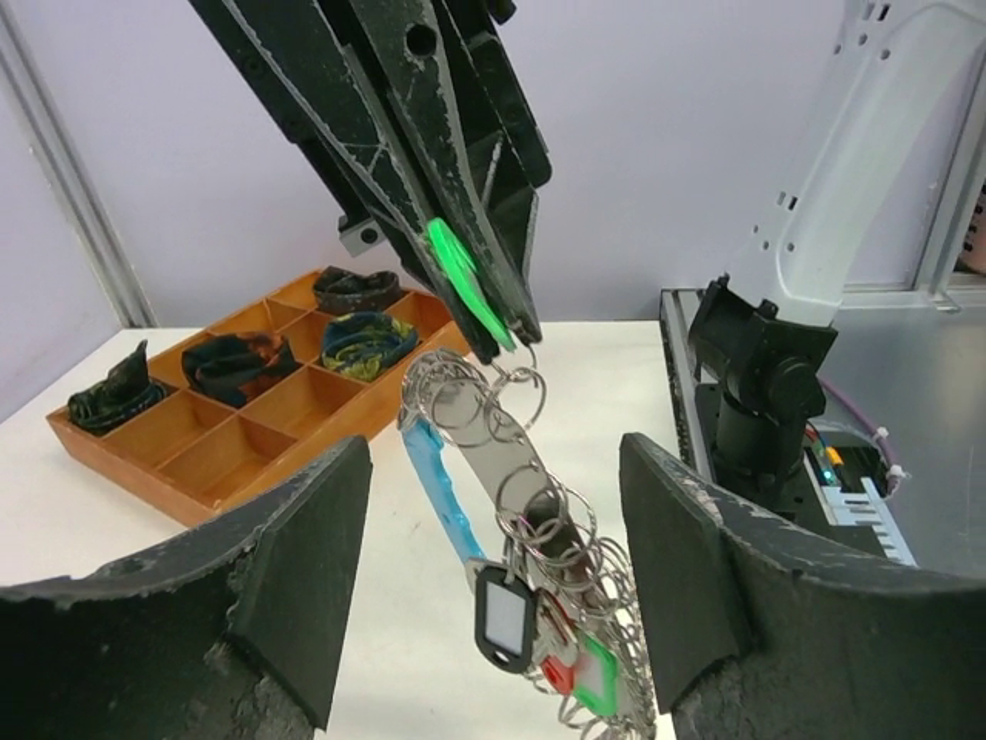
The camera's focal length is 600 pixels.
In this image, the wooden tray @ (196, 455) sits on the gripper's left.
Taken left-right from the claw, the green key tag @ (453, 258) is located 0.8 centimeters to the left.
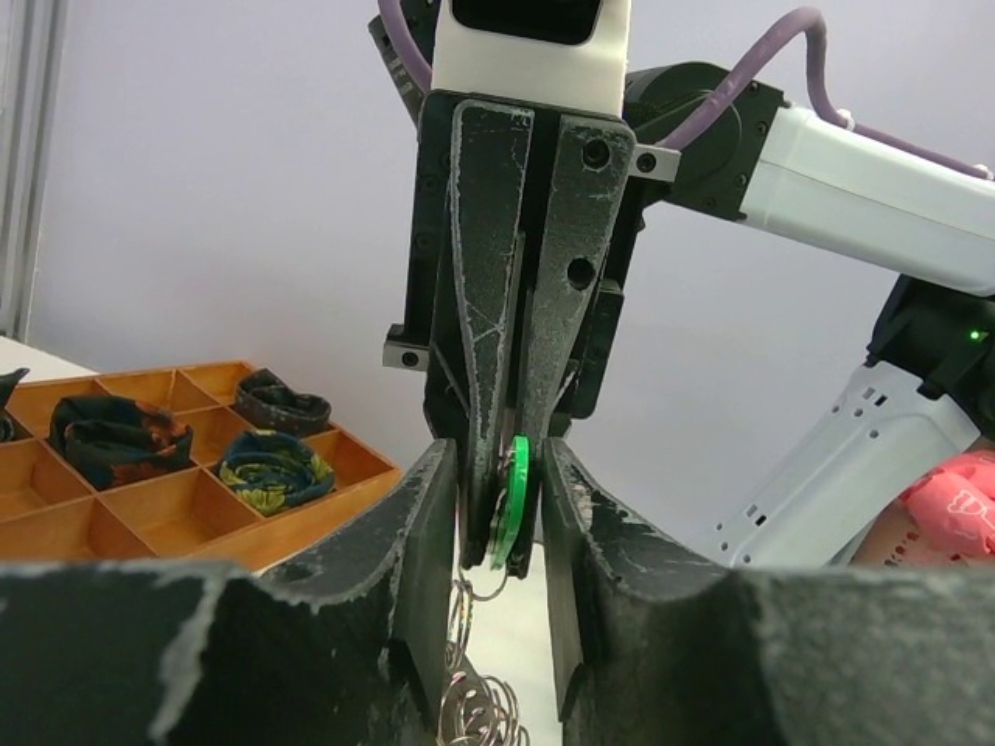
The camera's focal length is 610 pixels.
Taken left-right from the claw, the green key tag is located 0.3 centimeters to the right.
